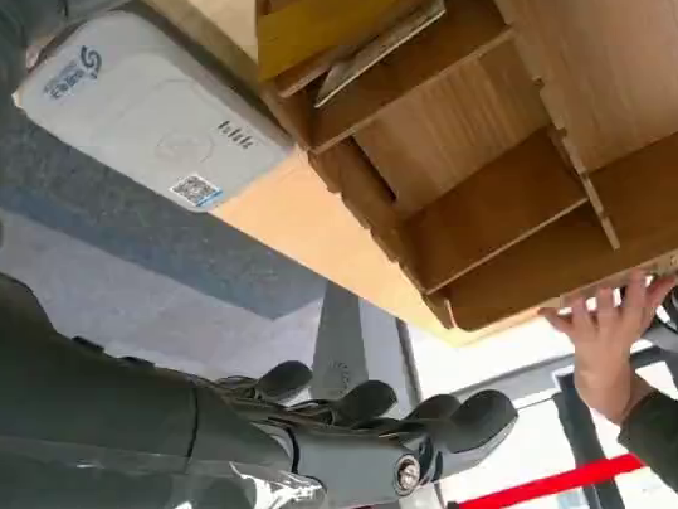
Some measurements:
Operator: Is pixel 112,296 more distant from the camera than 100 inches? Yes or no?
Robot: No.
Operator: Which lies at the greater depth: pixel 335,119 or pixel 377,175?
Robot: Pixel 377,175.
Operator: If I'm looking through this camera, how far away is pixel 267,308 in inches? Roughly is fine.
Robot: Approximately 81 inches.
